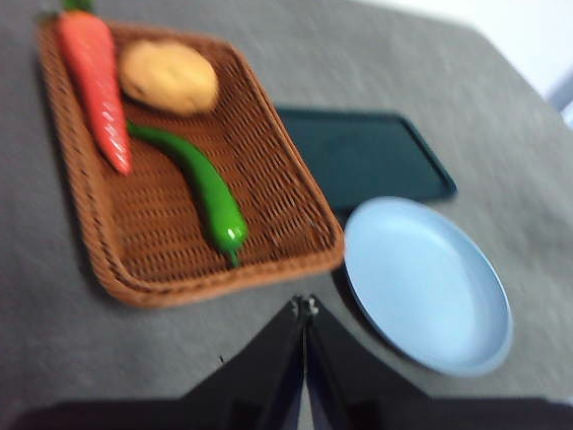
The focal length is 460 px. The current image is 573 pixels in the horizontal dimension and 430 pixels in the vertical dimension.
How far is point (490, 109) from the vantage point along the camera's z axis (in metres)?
0.836

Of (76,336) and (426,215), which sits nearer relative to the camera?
(76,336)

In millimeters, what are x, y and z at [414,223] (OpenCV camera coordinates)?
(147, 10, 523)

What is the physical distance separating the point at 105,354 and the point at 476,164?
576 mm

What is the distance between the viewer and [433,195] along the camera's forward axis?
0.583 meters

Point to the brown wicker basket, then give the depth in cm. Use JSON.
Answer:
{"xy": [277, 187], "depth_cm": 43.2}

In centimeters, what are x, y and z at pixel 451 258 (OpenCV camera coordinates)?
(19.0, 5.0, 52.3)

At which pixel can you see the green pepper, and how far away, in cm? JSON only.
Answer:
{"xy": [198, 185], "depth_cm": 39.5}

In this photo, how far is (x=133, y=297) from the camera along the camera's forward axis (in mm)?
276

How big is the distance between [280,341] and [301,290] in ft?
1.029

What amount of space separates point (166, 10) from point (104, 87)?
0.866ft

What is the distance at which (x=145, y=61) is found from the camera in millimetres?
416

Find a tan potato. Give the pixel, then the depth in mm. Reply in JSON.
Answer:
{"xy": [168, 74], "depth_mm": 419}

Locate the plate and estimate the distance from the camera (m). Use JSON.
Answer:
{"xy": [427, 282], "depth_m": 0.484}

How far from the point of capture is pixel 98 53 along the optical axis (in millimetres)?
385

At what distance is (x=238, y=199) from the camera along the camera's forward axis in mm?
432

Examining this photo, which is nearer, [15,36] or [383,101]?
[15,36]

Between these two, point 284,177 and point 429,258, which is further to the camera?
point 429,258

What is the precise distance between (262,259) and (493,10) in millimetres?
976

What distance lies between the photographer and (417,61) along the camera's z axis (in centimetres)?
83.1

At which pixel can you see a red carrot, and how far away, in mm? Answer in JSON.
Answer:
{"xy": [94, 70], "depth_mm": 380}

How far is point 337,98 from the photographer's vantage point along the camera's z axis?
634 mm
